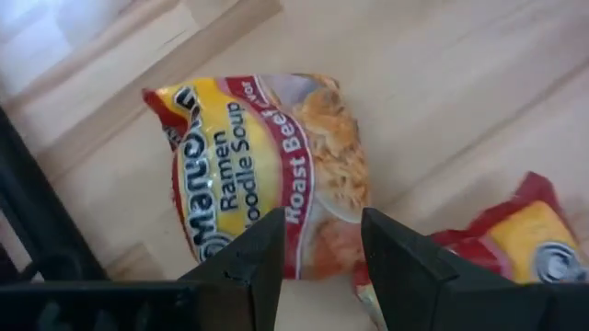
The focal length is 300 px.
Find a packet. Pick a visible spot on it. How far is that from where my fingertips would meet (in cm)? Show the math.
Where the fingertips would meet: pixel (324, 220), depth ≈ 11.0 cm
Packet: pixel (258, 175), depth ≈ 14.8 cm
Forward = object depth − fingertip depth = 14.8 − 11.0 = 3.8 cm
Right of the fingertips ≈ -2.9 cm
Down from the fingertips ≈ -1.6 cm
Straight-line distance = √(forward² + right² + down²) = √(3.8² + (-2.9)² + (-1.6)²) = 5.0 cm
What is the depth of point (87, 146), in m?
0.207
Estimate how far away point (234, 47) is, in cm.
20.1
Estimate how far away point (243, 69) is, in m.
0.200
